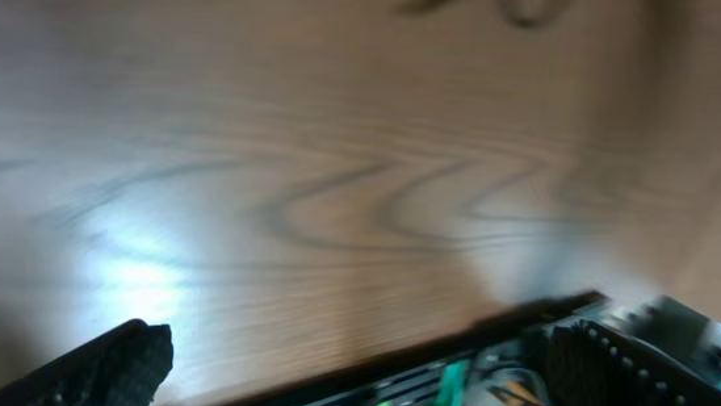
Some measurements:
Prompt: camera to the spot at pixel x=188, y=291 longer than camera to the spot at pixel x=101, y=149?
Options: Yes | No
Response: Yes

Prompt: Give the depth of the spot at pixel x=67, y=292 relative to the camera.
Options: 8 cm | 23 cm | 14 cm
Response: 23 cm

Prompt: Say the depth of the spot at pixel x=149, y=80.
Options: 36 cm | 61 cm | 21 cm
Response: 21 cm

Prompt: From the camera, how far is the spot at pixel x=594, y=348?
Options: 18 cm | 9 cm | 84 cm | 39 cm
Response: 9 cm

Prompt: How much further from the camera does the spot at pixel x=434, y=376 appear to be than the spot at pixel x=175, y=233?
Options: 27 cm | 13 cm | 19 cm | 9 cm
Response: 19 cm

